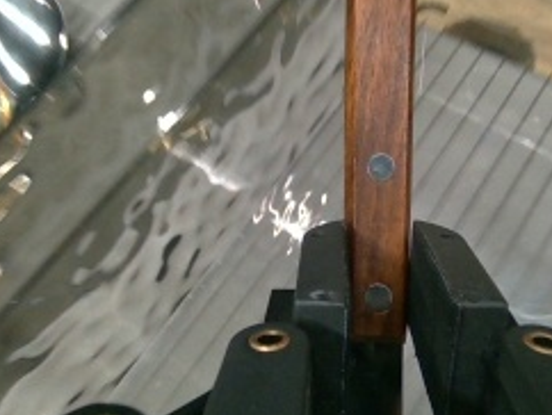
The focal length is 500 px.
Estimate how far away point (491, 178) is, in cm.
19.4
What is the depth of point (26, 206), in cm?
20.7
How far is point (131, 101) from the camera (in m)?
0.22
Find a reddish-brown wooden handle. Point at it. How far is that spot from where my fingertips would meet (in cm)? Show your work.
Where the fingertips would meet: at (367, 255), depth ~ 11.2 cm
Reddish-brown wooden handle: at (379, 94), depth ~ 9.2 cm
Forward = object depth - fingertip depth = 9.2 - 11.2 = -2.0 cm
Right of the fingertips ~ 0.1 cm
Down from the fingertips ~ -3.1 cm
Total distance = sqrt(forward**2 + right**2 + down**2) = sqrt((-2.0)**2 + 0.1**2 + (-3.1)**2) = 3.7 cm
